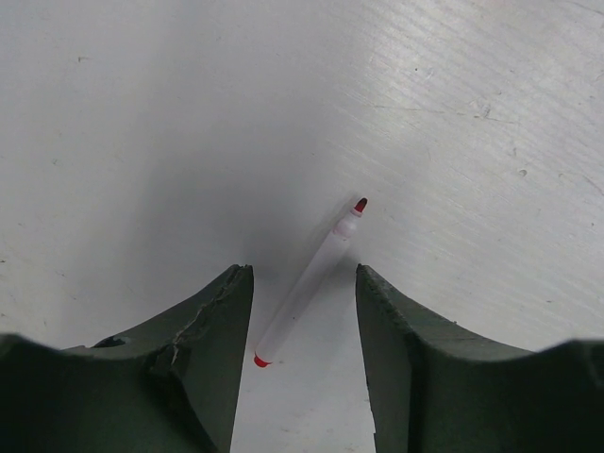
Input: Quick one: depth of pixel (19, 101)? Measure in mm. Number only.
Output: 138
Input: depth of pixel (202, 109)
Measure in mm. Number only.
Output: 133
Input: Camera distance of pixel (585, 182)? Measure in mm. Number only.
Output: 132
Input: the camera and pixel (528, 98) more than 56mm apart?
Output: Yes.
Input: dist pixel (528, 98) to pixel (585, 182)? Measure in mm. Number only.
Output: 38
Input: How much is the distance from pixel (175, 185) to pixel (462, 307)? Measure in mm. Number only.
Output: 127
